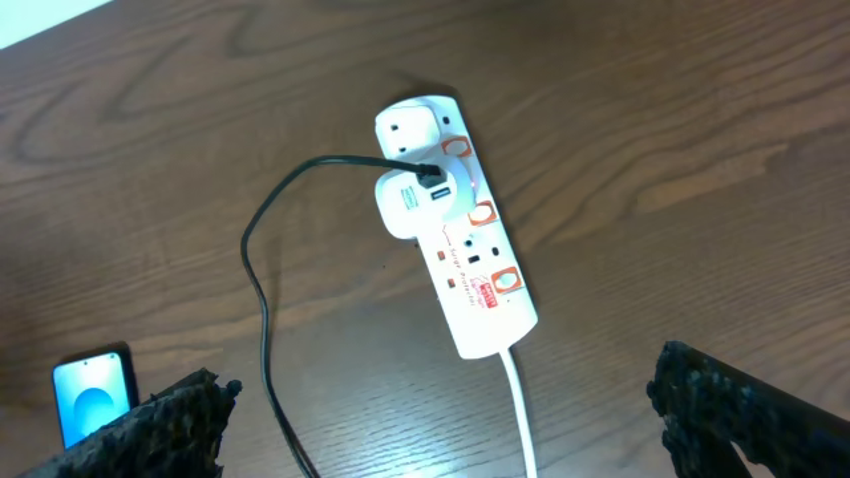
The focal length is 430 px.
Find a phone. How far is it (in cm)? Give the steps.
Pixel: (96, 391)
Endpoints: (56, 402), (136, 386)
Size in the image = √((136 - 56)² + (402 - 386)²) = 82 px
True size ≈ 7.6 cm
Distance from the camera = focal length · true size / size in the image = 430 · 7.6 / 82 = 39.9 cm
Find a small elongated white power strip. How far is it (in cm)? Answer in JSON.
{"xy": [438, 210], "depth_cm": 29.8}
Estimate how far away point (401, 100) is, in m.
0.367
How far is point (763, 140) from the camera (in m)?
0.327
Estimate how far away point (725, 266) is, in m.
0.326
